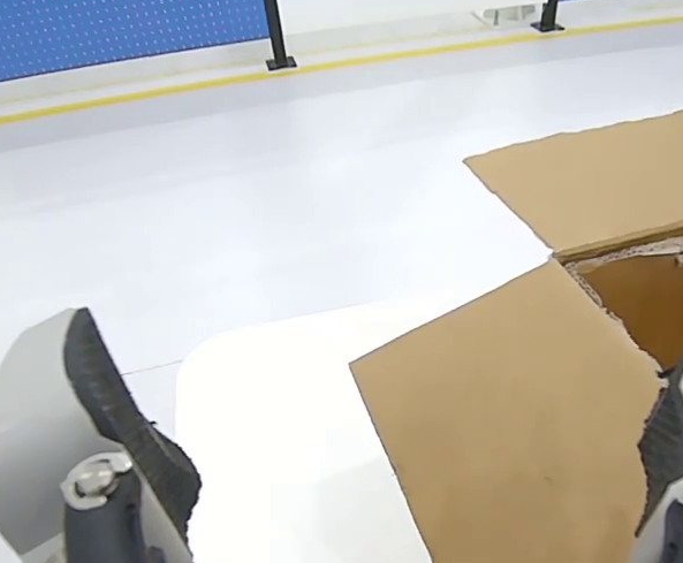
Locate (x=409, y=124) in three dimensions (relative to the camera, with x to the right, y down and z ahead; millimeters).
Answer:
(272, -620, 2230)

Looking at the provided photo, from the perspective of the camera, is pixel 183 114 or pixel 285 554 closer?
pixel 285 554

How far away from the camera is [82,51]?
260.7 cm

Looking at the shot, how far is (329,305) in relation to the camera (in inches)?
56.71

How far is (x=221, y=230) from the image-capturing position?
1.767m

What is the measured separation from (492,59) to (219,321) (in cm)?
203.7

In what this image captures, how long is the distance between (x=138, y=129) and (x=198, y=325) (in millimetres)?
1293

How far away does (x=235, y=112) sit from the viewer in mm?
2444

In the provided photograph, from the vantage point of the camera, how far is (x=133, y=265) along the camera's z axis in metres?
1.667

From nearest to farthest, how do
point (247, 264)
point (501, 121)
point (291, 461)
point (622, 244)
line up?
point (622, 244) → point (291, 461) → point (247, 264) → point (501, 121)

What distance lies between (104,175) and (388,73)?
134.3 centimetres

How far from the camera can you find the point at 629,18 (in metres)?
3.049

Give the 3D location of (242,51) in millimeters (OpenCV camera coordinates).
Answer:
(-469, -1098, 2767)

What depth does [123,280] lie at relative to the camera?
1.619m

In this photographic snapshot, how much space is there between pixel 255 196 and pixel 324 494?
63.14 inches

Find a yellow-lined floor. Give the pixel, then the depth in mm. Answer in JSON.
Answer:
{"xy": [27, 264], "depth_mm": 1725}

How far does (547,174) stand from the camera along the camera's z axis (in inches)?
13.48

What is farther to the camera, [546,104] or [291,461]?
[546,104]
